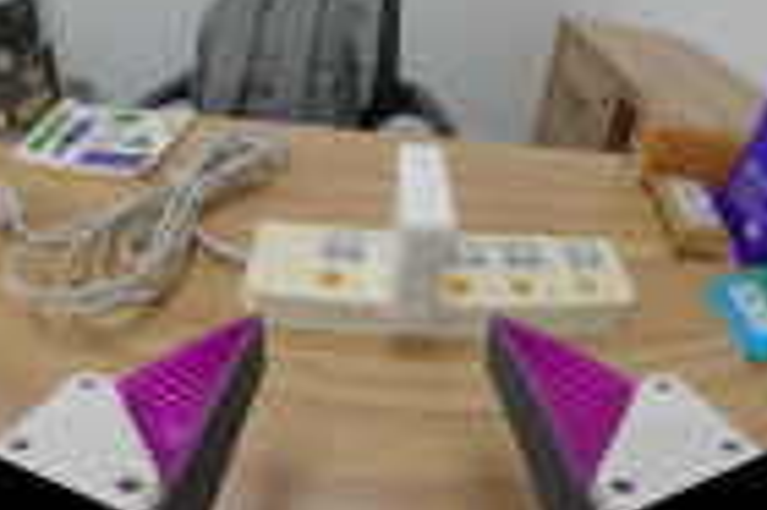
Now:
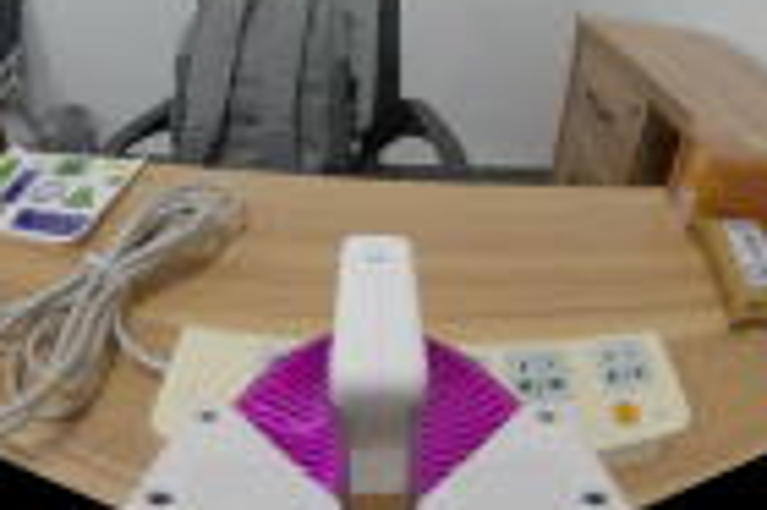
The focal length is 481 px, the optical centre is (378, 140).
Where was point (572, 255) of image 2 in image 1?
[545, 193]
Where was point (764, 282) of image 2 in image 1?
[699, 221]
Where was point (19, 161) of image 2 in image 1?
[72, 112]
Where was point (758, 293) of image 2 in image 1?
[694, 228]
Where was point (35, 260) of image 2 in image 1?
[104, 189]
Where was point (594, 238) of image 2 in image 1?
[562, 183]
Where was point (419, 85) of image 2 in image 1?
[414, 70]
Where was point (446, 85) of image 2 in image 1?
[435, 74]
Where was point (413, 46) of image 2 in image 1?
[406, 37]
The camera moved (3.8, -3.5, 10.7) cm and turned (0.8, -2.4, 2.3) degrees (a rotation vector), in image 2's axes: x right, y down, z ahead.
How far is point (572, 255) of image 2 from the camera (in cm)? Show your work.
In image 1: (545, 193)
Lens distortion: too large to triangulate
Estimated depth ≈ 33.7 cm
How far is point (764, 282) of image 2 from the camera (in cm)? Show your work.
In image 1: (699, 221)
Lens distortion: too large to triangulate
Estimated depth ≈ 24.9 cm
